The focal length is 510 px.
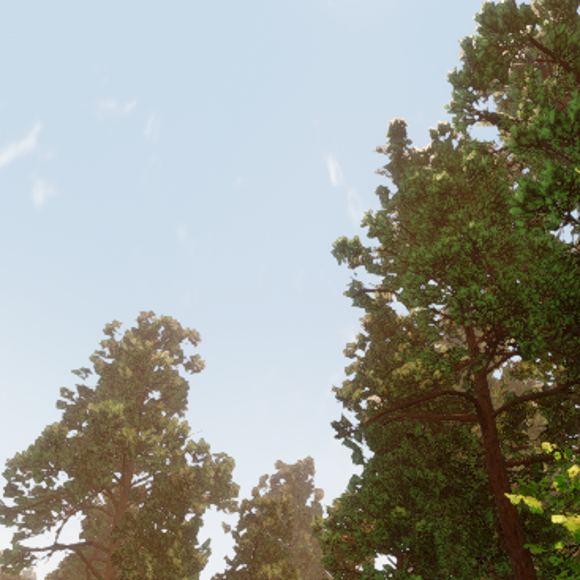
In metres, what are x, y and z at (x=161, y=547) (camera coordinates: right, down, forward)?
(-8.97, 18.26, 34.32)

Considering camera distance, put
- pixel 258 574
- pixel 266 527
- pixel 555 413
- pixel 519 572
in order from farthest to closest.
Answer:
pixel 266 527 → pixel 258 574 → pixel 555 413 → pixel 519 572

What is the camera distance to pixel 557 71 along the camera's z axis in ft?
88.4

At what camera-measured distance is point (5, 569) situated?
40944 mm

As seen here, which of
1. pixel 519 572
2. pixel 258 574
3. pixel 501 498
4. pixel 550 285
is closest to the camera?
pixel 519 572

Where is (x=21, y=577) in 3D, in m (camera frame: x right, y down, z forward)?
(-32.28, 35.03, 60.03)

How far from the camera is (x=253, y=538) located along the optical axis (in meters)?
36.8

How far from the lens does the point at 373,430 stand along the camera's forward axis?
977 inches

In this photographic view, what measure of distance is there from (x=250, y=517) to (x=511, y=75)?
39.1m

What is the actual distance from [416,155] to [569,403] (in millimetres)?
18594

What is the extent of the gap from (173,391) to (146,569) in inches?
846

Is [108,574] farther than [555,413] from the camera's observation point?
Yes

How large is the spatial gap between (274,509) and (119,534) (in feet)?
39.9

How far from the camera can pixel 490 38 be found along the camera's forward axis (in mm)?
26422

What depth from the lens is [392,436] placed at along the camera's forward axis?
82.8 feet

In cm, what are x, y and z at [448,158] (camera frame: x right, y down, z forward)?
(892, -708, 2882)

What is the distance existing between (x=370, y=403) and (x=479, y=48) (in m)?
18.5

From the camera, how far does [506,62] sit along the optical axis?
81.2 ft

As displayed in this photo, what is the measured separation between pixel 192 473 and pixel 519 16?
3676cm

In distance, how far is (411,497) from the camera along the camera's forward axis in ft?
70.1

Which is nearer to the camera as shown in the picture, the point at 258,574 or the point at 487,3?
the point at 487,3

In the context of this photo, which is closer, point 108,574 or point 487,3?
point 487,3

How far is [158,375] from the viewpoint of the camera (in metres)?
52.3
